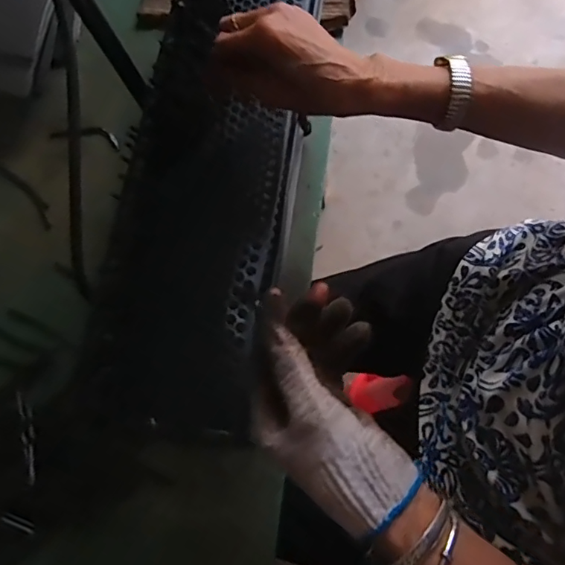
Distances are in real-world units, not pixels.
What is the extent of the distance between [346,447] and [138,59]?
526 mm

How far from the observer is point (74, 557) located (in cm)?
46.1

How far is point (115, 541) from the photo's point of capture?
18.48 inches

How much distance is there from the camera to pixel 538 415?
0.352m

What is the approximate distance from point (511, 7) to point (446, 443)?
1295mm

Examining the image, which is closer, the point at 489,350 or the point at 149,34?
the point at 489,350

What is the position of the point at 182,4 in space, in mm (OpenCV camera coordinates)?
(-99, -278, 479)

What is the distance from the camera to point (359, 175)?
110.9 cm

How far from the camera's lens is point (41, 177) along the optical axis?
0.548 m

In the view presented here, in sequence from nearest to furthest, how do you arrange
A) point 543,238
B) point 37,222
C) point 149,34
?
point 543,238
point 37,222
point 149,34

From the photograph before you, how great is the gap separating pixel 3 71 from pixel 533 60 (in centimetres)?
126.0

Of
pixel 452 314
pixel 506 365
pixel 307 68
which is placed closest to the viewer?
pixel 307 68

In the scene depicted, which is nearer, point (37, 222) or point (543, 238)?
point (543, 238)

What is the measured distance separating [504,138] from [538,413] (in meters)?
0.221

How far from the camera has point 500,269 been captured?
462mm

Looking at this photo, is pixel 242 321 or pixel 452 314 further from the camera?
pixel 452 314

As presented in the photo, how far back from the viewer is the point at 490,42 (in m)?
1.272

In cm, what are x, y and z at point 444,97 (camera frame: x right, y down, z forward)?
(12.7, -14.4, 36.0)

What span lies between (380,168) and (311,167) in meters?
0.613

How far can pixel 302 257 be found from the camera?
0.463 m

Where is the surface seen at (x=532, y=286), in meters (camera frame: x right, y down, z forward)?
(0.228, 0.004, 0.423)

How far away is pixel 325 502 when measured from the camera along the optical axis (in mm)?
283

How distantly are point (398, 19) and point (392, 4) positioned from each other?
0.048m
